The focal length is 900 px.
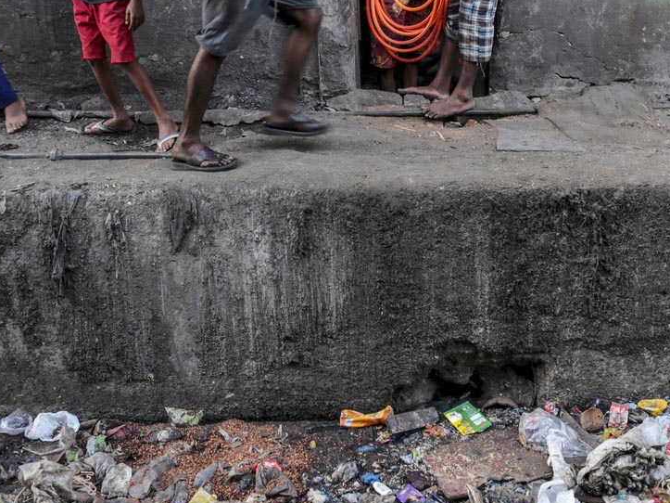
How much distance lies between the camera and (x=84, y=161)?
149 inches

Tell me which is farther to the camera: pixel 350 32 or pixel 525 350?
pixel 350 32

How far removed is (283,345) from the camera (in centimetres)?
347

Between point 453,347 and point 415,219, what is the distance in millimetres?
560

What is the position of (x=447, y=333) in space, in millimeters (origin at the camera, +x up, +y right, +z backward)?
(-313, 429, -3422)

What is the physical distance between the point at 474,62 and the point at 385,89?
0.73 meters

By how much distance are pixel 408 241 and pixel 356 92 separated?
1793mm

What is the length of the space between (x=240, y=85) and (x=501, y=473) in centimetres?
263

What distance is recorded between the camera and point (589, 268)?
131 inches

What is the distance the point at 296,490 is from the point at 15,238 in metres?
1.39

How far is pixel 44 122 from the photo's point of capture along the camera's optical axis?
182 inches

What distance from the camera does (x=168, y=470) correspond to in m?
3.35

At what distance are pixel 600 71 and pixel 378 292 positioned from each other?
2.35 metres

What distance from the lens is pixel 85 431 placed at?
3617 mm

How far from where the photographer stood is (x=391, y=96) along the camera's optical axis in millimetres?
4858

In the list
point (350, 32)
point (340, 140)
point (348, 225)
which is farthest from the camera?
point (350, 32)

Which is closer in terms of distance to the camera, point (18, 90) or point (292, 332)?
point (292, 332)

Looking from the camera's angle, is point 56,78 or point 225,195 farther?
point 56,78

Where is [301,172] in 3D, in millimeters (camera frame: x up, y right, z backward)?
(304, -127, -3456)

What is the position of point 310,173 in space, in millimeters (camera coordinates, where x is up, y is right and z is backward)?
(300, -91, -3441)

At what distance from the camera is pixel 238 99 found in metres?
4.93

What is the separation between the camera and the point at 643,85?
16.1 feet

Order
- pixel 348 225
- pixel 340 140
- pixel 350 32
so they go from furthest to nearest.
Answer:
1. pixel 350 32
2. pixel 340 140
3. pixel 348 225
